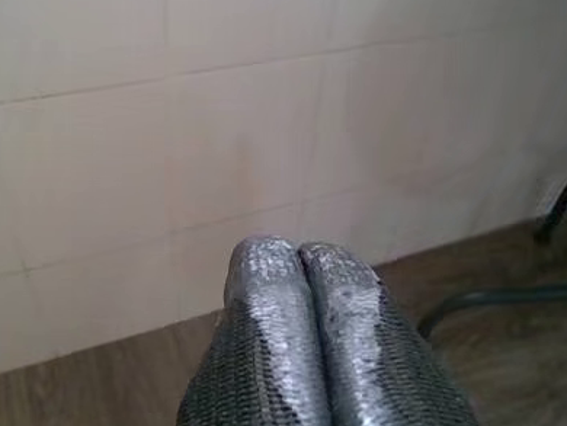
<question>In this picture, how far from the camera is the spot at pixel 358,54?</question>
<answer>approximately 28.2 inches</answer>
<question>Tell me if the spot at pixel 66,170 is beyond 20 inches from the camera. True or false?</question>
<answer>true</answer>
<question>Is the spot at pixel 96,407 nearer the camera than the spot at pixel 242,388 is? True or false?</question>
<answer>false</answer>
